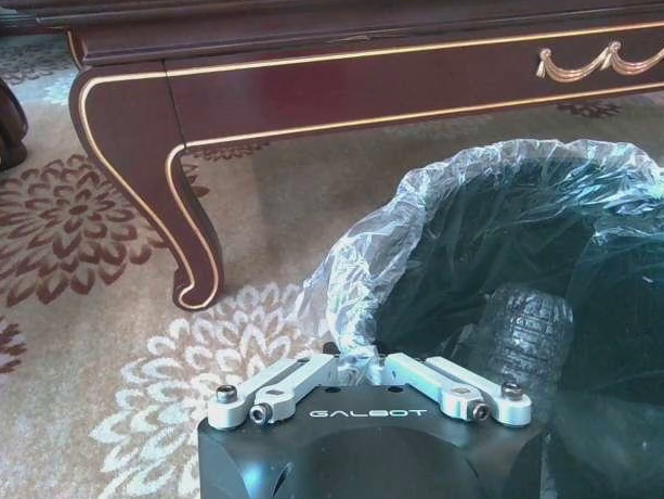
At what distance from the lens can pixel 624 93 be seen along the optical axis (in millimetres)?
667

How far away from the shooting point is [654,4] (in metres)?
0.58

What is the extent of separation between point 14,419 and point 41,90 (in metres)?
1.42

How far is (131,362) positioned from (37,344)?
0.585 feet

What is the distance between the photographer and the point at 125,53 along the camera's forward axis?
0.47m

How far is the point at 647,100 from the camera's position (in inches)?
54.37

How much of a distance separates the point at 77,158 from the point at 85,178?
123 millimetres

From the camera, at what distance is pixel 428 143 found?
120.2cm

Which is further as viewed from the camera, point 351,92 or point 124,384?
point 124,384

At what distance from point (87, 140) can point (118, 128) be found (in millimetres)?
42

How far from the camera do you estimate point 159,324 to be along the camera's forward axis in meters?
0.74

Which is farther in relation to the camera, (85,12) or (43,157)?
(43,157)

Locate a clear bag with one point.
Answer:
[362,272]

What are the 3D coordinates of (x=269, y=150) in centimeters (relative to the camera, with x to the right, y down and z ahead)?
(-17.4, -27.5, 119.3)

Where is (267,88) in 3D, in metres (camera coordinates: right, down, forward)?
(-0.081, -0.201, 0.536)

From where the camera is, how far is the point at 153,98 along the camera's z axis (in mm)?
512

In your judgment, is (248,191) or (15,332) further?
(248,191)

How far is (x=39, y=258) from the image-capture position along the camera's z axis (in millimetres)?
873
